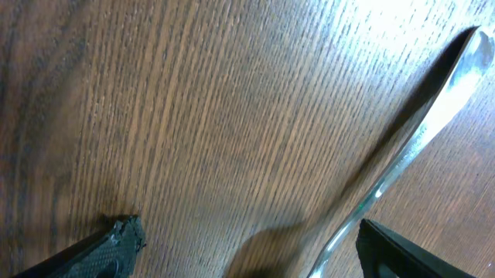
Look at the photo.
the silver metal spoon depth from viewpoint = 4 inches
